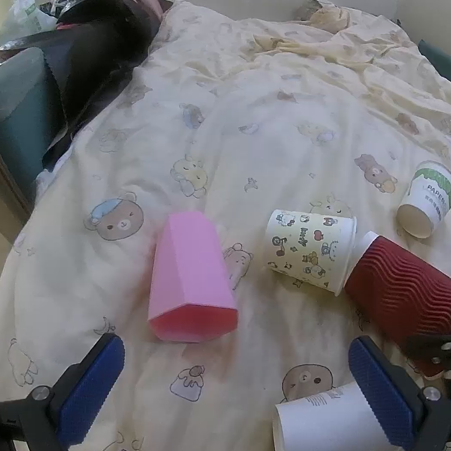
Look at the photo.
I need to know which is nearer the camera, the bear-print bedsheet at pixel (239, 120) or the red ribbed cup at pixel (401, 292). The red ribbed cup, it seems.
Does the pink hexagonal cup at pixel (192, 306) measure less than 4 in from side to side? Yes.
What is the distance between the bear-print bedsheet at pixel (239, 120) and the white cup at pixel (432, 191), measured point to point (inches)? It's about 10.8 in.
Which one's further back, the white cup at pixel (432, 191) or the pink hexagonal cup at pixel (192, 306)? The white cup is farther.
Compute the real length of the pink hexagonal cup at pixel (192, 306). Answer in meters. Approximately 0.106 m.
